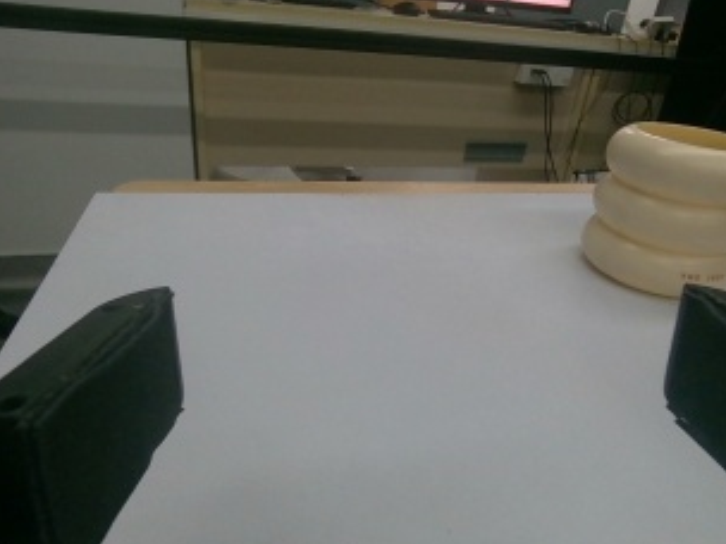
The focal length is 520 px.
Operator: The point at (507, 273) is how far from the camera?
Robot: Around 0.35 m.
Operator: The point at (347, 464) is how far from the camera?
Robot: Around 0.20 m.
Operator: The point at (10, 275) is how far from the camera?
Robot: Around 1.44 m.
